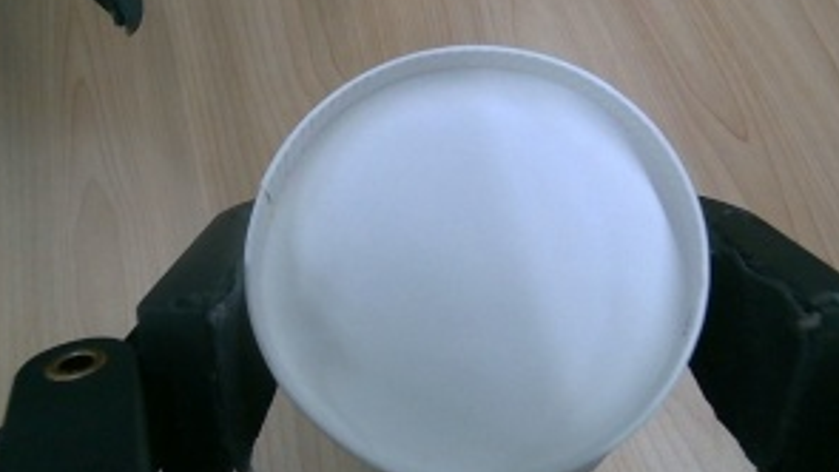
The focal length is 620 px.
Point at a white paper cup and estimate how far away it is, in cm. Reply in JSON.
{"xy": [476, 263], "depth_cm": 7.9}
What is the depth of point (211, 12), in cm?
31.7
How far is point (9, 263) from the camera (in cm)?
28.1
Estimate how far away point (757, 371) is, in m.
0.07
